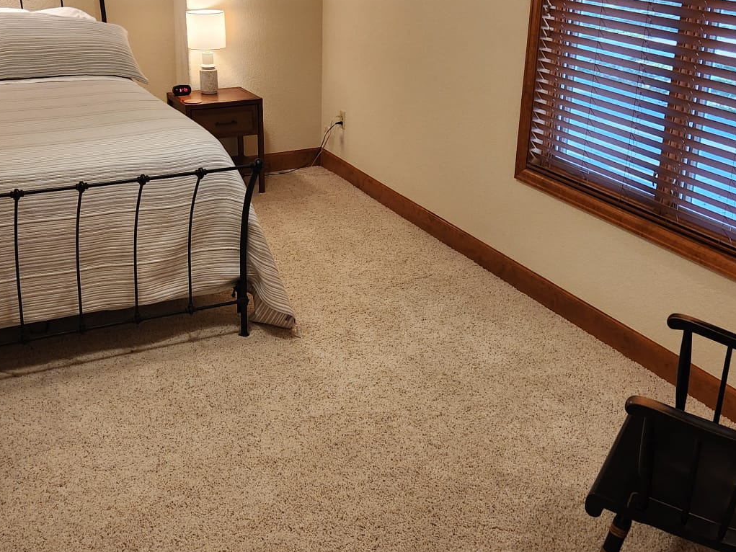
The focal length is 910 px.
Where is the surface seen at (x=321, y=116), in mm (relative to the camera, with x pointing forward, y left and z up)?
(5530, 287, 989)

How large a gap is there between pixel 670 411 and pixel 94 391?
1941 mm

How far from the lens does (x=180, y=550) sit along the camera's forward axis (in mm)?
2415

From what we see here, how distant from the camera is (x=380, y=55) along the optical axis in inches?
187

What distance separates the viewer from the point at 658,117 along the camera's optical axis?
3.14 metres

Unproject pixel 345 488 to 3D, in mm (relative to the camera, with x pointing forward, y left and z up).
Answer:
(2689, 68, -614)

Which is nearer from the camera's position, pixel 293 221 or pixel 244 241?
pixel 244 241

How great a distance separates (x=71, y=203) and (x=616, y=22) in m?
2.04

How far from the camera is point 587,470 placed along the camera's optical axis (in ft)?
9.26

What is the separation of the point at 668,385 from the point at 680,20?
1271 millimetres

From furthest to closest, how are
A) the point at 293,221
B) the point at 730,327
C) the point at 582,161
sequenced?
the point at 293,221 → the point at 582,161 → the point at 730,327

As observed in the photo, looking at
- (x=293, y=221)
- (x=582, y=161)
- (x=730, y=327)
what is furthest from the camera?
(x=293, y=221)

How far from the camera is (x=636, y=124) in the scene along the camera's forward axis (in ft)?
10.6

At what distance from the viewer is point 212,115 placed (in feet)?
16.1

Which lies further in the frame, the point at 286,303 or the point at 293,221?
the point at 293,221

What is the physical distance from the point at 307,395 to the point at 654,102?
157cm

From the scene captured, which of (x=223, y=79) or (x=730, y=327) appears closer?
(x=730, y=327)

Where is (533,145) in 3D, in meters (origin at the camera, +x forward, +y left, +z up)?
(3.78, -0.69, 0.55)

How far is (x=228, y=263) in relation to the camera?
3.48 m

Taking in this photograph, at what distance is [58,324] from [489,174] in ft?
6.39

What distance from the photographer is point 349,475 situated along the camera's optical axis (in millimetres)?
2744

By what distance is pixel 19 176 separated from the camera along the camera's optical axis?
3.08 metres

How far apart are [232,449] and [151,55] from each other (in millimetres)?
3097
